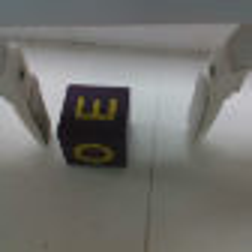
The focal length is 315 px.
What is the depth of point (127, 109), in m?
0.16
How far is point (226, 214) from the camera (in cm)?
16.7
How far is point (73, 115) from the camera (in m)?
0.16
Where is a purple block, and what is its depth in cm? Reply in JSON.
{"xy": [94, 127], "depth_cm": 15.4}
